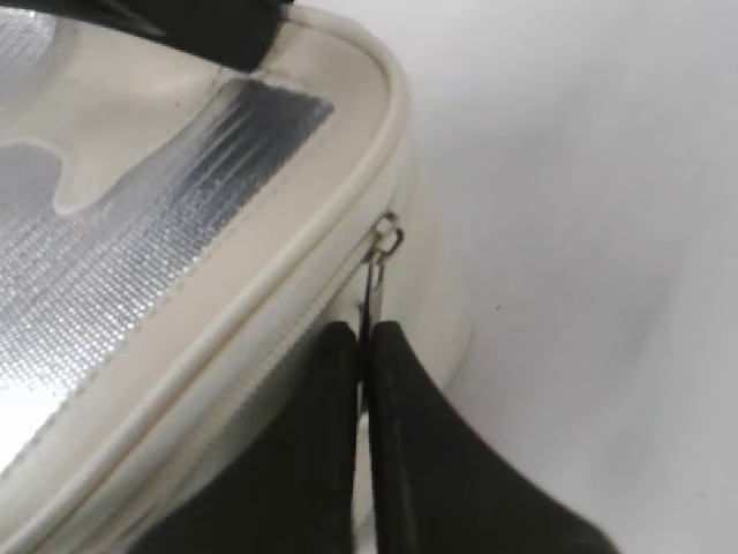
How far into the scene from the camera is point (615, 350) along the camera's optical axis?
171 millimetres

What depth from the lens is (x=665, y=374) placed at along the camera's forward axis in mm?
165

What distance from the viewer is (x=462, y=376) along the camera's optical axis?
18.1cm

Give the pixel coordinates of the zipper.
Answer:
(303, 334)

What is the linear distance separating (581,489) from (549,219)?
0.09 meters

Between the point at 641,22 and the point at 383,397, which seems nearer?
the point at 383,397

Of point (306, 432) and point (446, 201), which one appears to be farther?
point (446, 201)

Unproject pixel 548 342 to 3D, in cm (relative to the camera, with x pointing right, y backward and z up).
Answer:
(5.5, -17.7, -2.7)

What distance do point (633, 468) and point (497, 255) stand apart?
0.07 m

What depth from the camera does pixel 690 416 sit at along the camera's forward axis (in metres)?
0.16

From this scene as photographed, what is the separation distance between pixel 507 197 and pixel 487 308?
42mm

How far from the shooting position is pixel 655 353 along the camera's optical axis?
168 millimetres

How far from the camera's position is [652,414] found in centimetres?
16.2

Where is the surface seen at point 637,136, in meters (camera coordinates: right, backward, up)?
(0.092, -0.198, 0.041)

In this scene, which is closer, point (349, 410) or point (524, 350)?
point (349, 410)

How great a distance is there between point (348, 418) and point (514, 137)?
6.00 inches

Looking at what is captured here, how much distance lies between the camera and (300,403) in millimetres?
88

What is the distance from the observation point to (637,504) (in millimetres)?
154
